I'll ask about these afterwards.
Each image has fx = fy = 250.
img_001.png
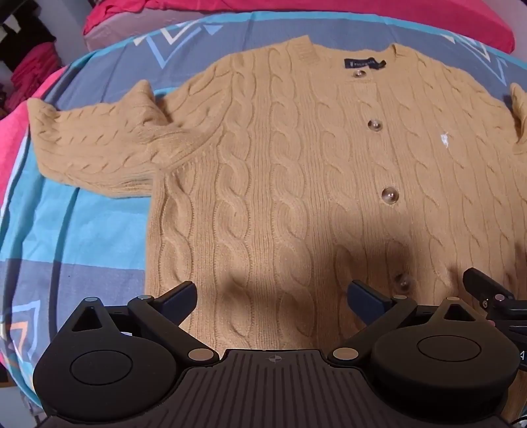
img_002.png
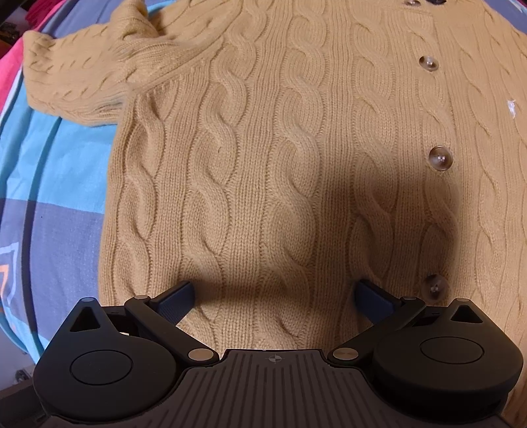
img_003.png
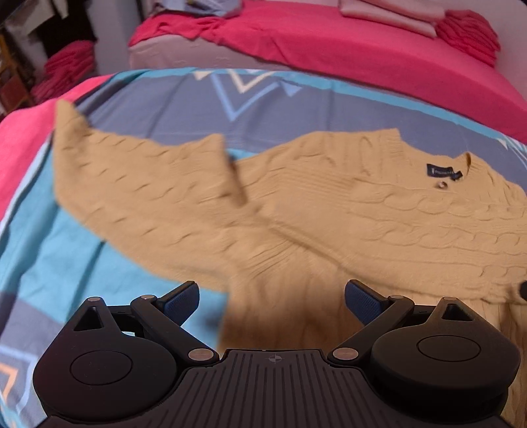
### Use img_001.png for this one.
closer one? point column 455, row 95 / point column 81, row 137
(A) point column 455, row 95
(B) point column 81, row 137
(A)

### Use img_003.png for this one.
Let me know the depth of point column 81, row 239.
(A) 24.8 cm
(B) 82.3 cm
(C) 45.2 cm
(A)

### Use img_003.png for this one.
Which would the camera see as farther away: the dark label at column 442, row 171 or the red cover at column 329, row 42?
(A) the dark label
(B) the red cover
(B)

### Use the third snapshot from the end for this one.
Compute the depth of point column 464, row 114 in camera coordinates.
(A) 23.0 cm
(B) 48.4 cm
(A)

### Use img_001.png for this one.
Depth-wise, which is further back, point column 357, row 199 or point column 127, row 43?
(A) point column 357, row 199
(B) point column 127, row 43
(B)

